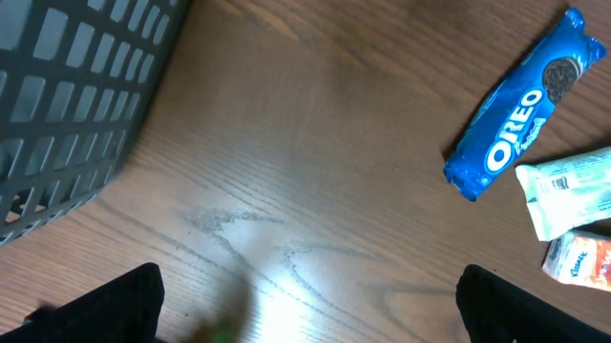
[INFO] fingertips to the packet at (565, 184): 34.8 cm.
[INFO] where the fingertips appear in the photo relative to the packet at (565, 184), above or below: Below.
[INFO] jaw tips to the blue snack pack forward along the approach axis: 21.6 cm.
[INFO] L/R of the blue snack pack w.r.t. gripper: Right.
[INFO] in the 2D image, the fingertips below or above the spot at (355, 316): Above.
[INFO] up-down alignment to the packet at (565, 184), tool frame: Down by 7.8 cm.
